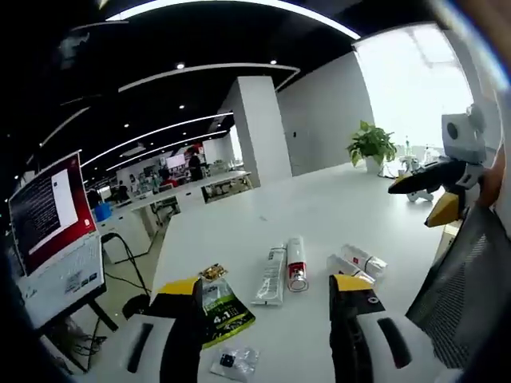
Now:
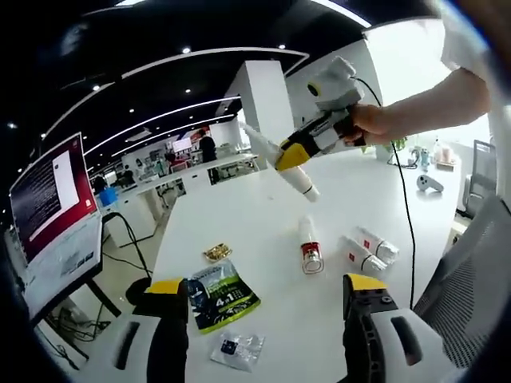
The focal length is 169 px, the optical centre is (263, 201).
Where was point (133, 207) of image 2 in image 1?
[128, 223]
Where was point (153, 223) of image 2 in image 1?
[148, 239]
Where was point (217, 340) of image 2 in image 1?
[216, 354]
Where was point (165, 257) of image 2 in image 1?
[163, 276]
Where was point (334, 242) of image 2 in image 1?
[323, 261]
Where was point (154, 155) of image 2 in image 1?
[148, 171]
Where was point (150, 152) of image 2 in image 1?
[144, 167]
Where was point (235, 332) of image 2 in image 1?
[233, 347]
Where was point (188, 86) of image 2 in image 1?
[181, 102]
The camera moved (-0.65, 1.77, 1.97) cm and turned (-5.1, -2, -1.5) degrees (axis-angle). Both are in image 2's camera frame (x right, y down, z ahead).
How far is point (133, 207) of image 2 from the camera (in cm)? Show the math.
Match in image 1: (128, 223)
Lens distortion: too large to triangulate
Depth ≈ 200.1 cm
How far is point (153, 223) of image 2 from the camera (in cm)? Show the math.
Match in image 1: (148, 239)
Lens distortion: too large to triangulate
Depth ≈ 240.0 cm
